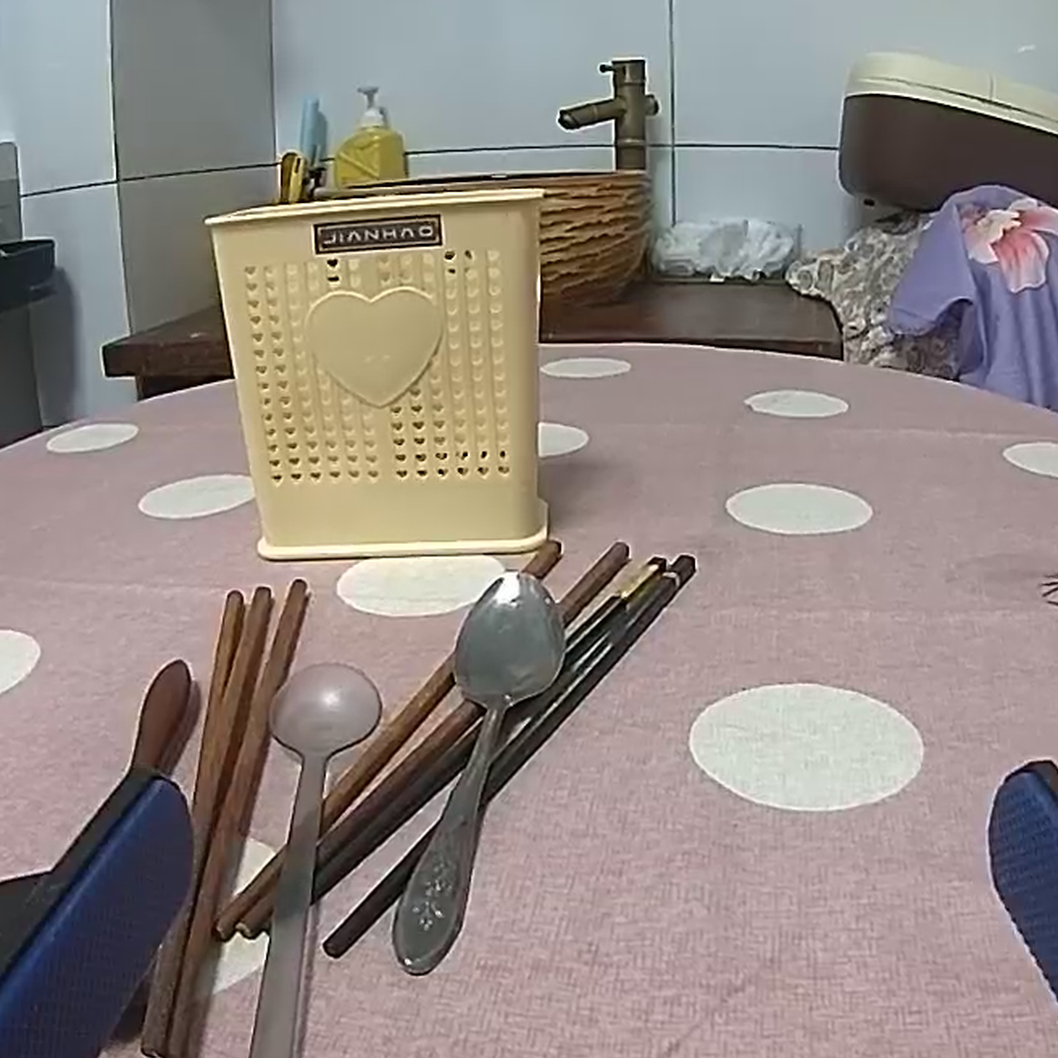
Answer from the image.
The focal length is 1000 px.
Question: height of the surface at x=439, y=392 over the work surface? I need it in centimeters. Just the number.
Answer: 7.3

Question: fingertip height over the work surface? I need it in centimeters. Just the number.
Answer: 9.2

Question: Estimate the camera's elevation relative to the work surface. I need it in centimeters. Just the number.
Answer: 17.0

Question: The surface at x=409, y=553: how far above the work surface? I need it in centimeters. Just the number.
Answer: 0.0

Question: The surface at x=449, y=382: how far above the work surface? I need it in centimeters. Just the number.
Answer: 7.7

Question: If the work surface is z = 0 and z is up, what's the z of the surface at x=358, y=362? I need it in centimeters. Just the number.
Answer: 8.8

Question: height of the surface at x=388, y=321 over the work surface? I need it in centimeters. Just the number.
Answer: 10.5

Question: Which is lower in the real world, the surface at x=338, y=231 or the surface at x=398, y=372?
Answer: surface at x=398, y=372

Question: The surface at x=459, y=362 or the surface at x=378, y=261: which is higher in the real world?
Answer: surface at x=378, y=261

